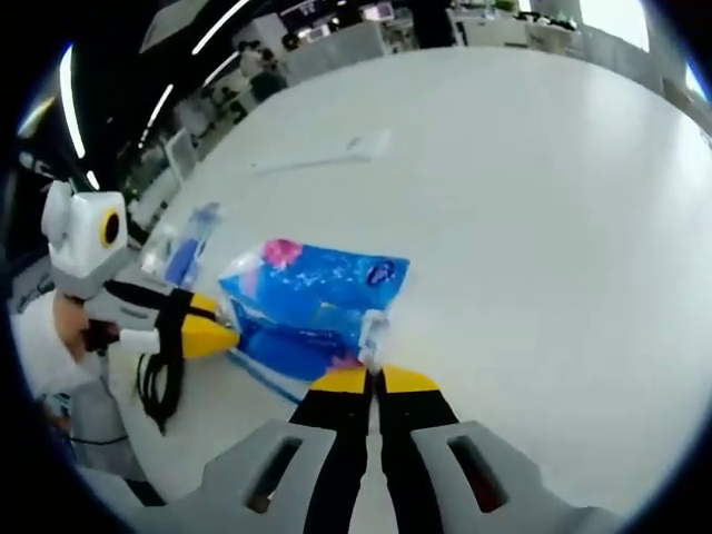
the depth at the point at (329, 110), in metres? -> About 0.354 m from the camera.
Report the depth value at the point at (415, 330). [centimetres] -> Looks like 12.6 cm.
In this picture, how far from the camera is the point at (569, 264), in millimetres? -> It's about 107 mm away.
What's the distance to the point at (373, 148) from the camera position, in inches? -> That's 9.2 in.
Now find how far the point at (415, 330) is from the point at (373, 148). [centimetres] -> Straight line: 19.3 cm.
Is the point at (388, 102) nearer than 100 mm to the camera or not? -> no
